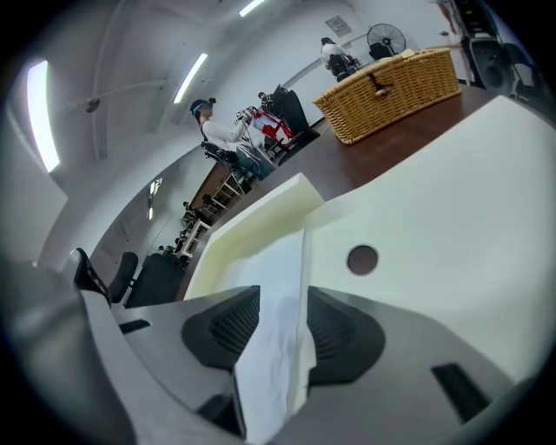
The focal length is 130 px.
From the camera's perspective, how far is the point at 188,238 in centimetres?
221.2

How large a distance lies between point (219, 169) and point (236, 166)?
4.017 metres

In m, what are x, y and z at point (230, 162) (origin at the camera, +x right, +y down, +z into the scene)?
(-0.487, -0.575, 1.151)

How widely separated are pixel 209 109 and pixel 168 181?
18.920ft

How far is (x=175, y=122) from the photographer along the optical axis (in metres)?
2.740

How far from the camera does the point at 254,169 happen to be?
127.2cm

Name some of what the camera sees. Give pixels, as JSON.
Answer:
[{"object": "folder", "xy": [452, 218]}]

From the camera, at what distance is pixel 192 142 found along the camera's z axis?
3139 mm

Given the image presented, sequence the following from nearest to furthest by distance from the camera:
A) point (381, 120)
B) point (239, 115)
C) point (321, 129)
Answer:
1. point (381, 120)
2. point (239, 115)
3. point (321, 129)

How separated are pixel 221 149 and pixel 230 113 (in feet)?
10.554

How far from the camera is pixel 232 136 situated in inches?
41.52

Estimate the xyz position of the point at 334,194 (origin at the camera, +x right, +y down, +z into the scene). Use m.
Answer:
(0.072, -0.039, 0.171)

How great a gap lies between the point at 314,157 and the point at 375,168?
156mm

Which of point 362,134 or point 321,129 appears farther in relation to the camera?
point 321,129

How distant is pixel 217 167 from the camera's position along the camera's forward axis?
4380mm

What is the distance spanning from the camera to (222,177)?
471.9cm

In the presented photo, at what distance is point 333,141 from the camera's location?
24.8cm

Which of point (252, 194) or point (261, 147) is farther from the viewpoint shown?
point (261, 147)
